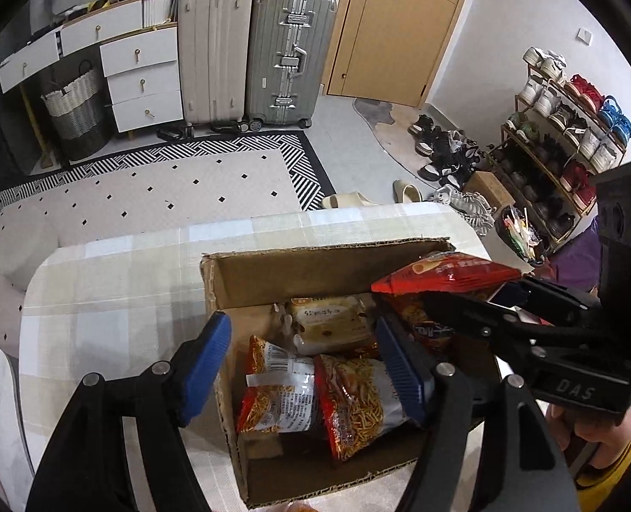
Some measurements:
From where the camera stands, is the checked tablecloth located at (99, 305) or the spot at pixel (174, 63) closer? Reply in plain English.
The checked tablecloth located at (99, 305) is closest.
From where this photo was taken, how far away is the rug located at (163, 195)? Roughly is fine. Reply in plain English.
About 1001 millimetres from the camera.
